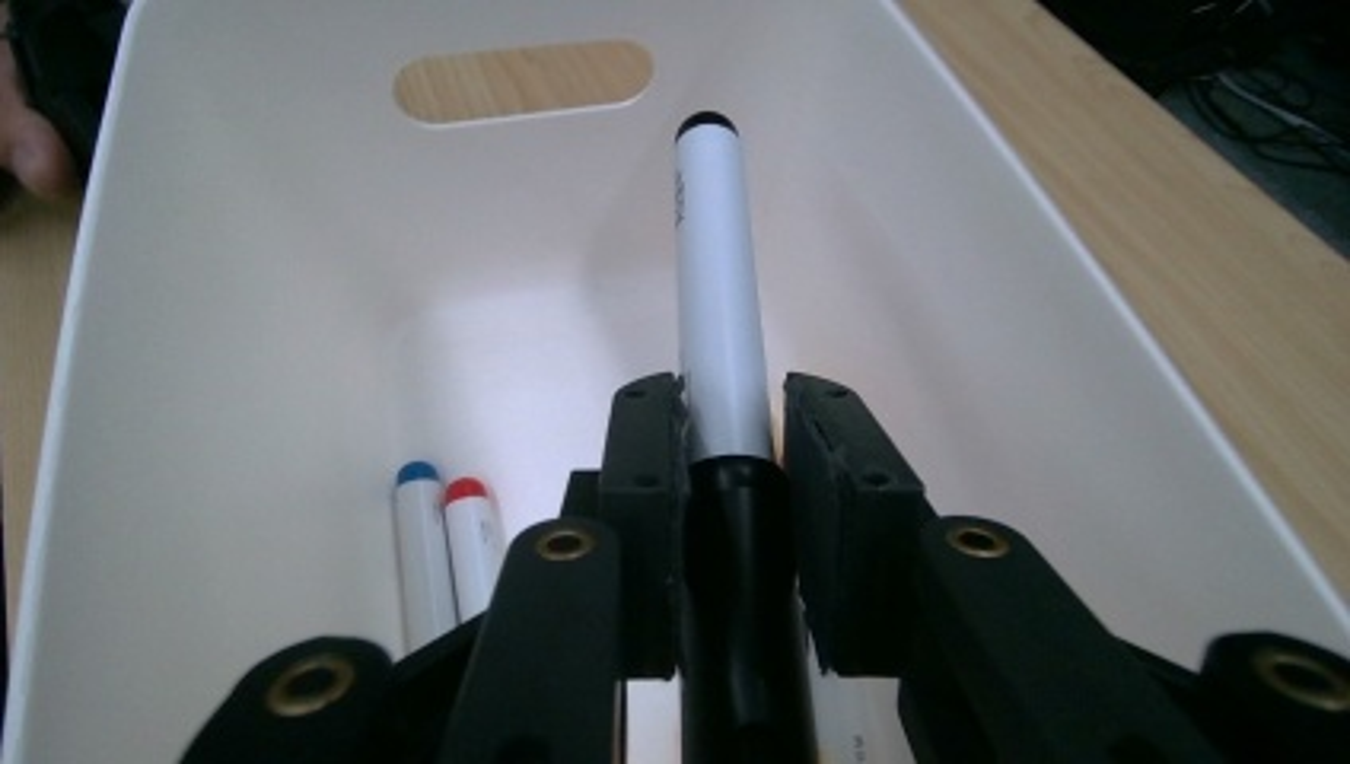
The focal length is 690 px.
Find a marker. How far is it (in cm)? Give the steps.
Position in the image: (418, 520)
Edges: (398, 558), (448, 553)
Apparent span = √((448 − 398)² + (558 − 553)²) = 50 px
Physical span ≈ 1.6 cm
Depth = focal length × physical span / apparent span = 690 × 1.6 / 50 = 22.1 cm
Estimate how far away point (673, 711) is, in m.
0.223
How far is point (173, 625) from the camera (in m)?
0.115
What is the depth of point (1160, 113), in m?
0.411
